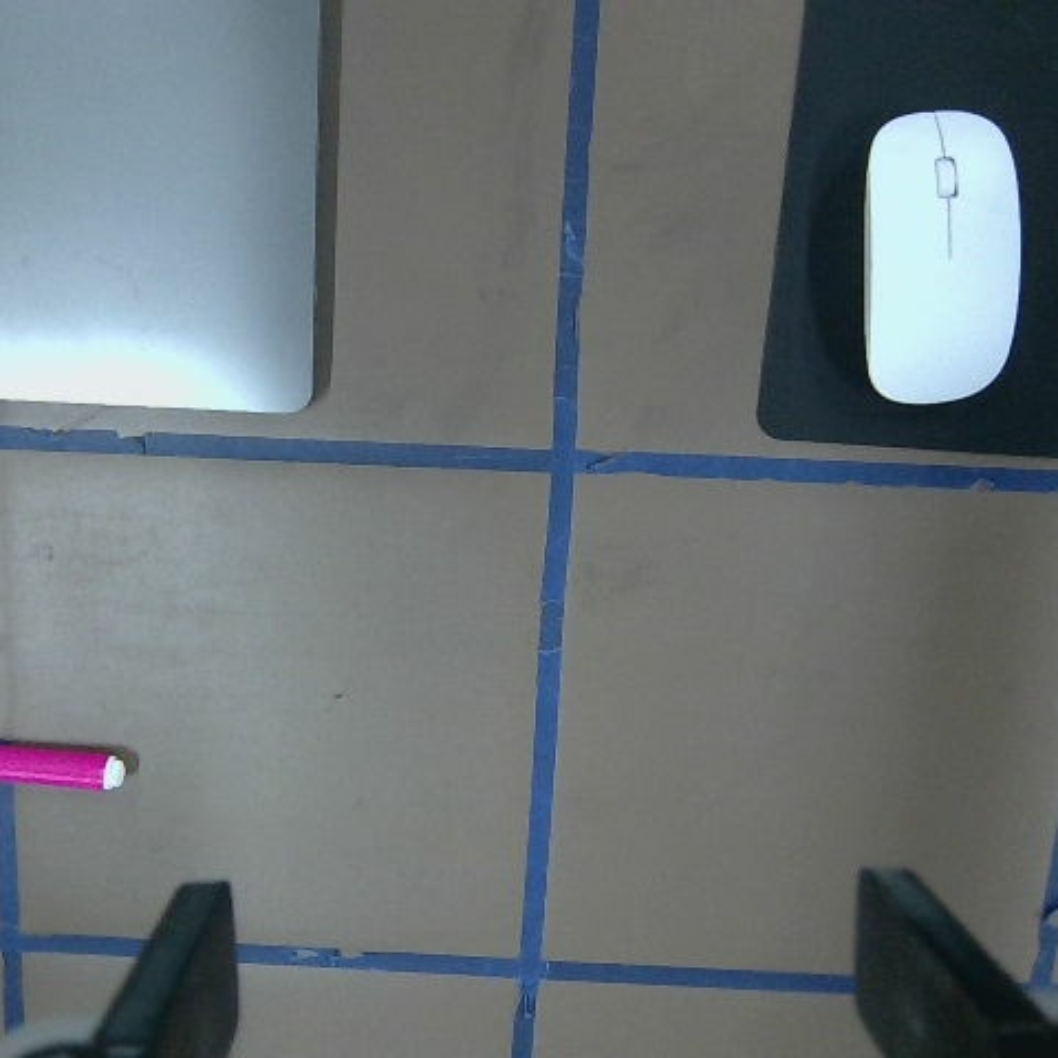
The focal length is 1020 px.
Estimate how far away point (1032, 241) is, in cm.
41.5
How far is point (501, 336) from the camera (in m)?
0.426
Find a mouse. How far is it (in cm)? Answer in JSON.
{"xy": [940, 175], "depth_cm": 39.0}
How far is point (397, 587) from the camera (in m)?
0.447
